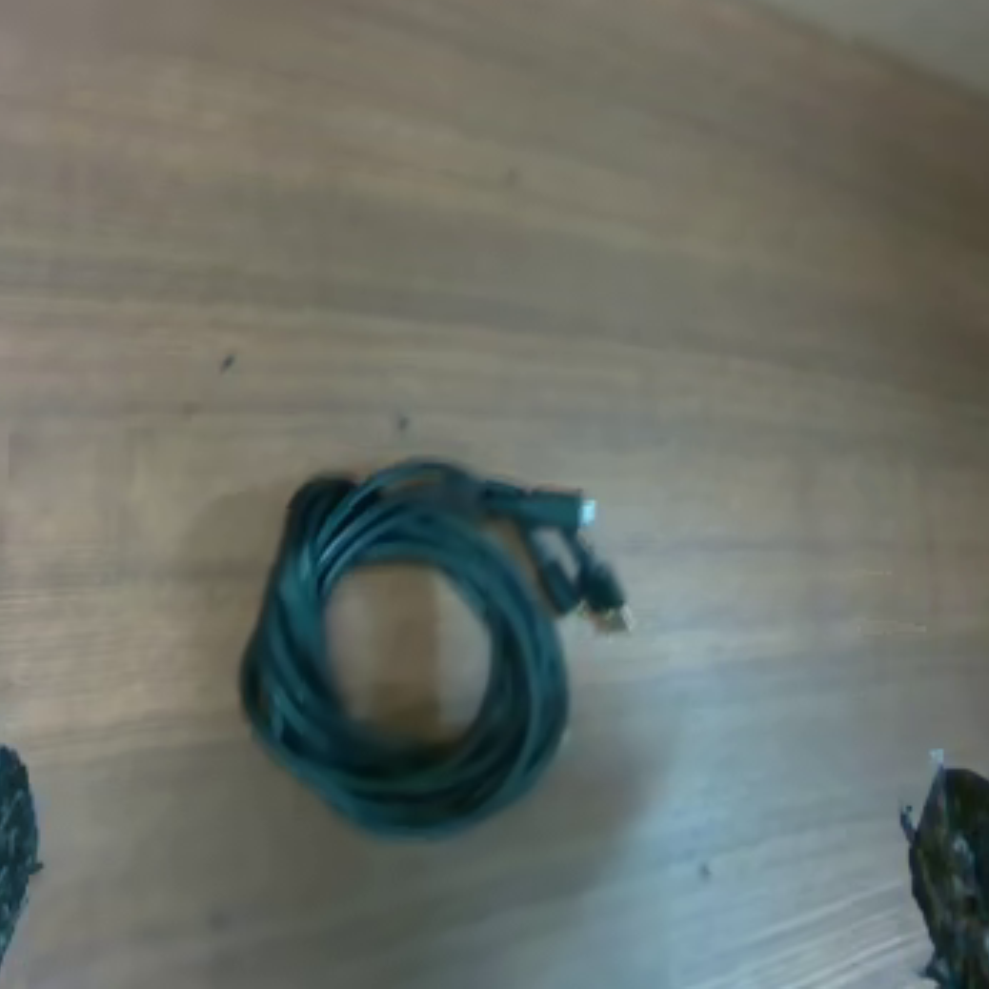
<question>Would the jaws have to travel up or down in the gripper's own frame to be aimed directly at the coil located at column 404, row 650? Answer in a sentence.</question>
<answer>To aim directly at the coil located at column 404, row 650, the end effector must shift, in its own frame, down.</answer>
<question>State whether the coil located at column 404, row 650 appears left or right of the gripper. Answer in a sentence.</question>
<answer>The side of the gripper that the coil located at column 404, row 650 is on is the left.</answer>
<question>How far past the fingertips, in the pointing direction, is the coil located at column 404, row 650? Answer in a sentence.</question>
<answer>Moving straight along its axis, the tool tip reaches the level of the coil located at column 404, row 650 after 209 mm.</answer>
